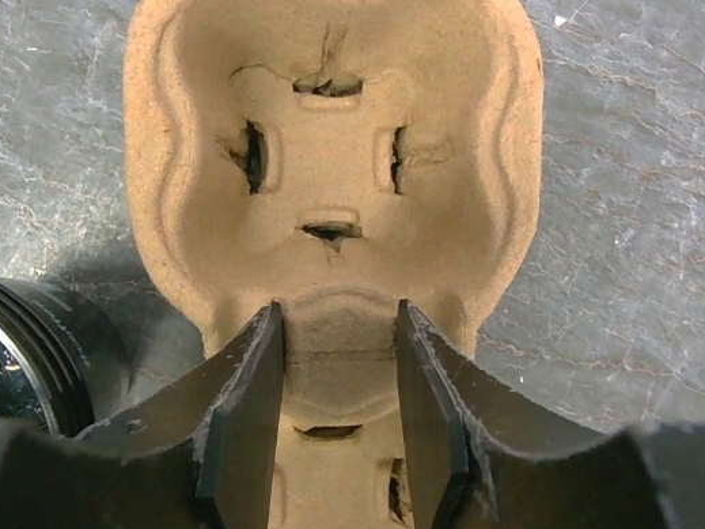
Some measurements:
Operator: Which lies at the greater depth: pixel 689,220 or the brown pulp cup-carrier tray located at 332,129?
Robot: pixel 689,220
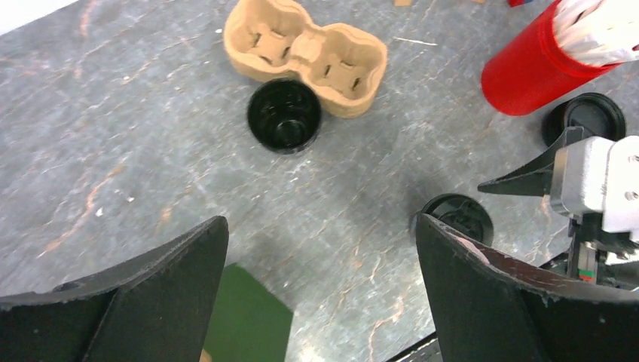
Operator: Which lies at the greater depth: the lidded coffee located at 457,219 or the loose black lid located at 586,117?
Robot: loose black lid
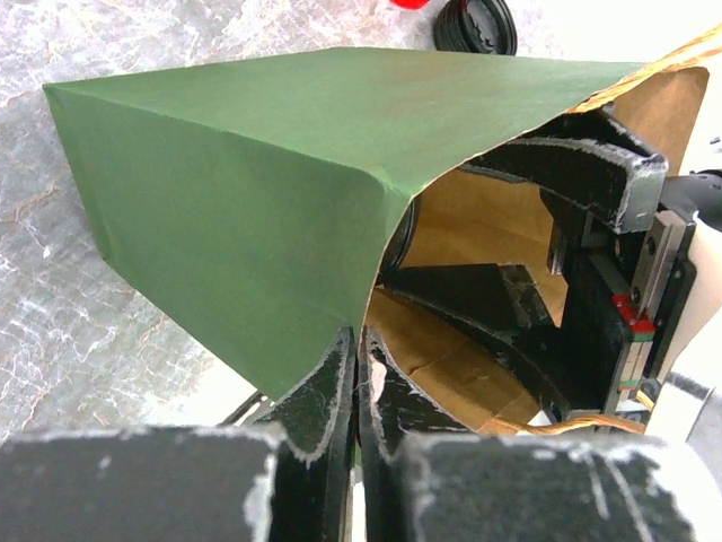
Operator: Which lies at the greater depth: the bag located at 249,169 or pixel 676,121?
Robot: pixel 676,121
